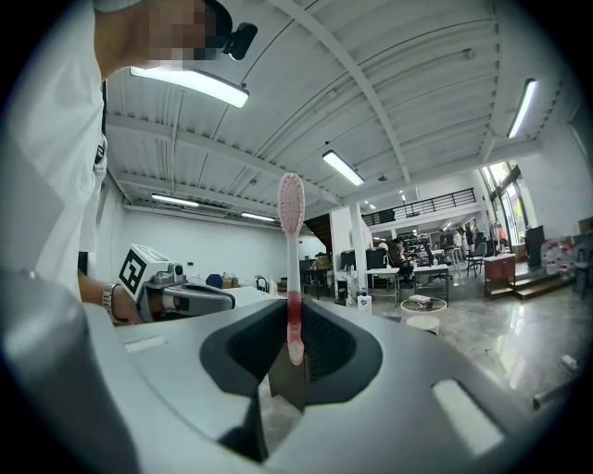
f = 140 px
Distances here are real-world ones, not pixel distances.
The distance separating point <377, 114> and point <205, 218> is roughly 4.93 metres.
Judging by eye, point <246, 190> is 3.28 metres from the camera.
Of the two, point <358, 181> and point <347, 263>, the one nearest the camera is point <358, 181>.
